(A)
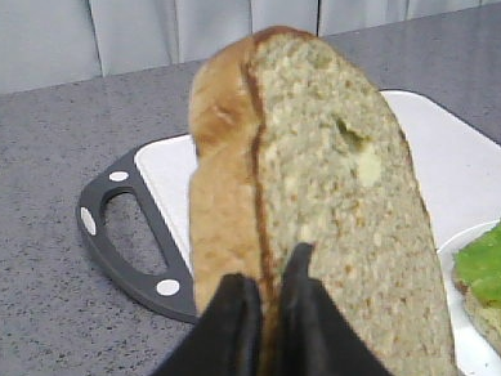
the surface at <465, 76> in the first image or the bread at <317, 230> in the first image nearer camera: bread at <317, 230> in the first image
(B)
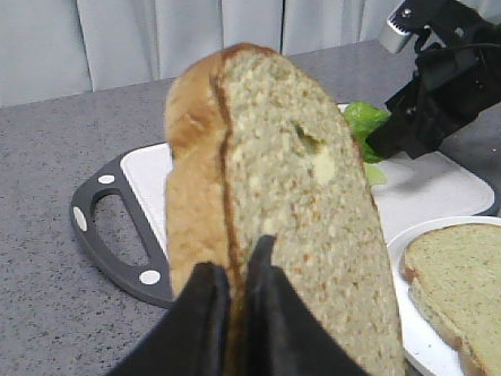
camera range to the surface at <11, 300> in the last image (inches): 16.1
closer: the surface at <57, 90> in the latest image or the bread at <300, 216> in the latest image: bread at <300, 216> in the latest image
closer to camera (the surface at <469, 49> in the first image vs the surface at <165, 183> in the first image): surface at <165, 183> in the first image
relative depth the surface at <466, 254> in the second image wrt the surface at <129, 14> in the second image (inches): -11.1
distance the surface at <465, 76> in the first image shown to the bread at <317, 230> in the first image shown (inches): 24.1
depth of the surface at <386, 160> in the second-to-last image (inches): 7.1
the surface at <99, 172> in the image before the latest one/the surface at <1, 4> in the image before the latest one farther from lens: surface at <1, 4> in the image before the latest one
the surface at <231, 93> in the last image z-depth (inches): 5.5
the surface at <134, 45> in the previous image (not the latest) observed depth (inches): 28.6
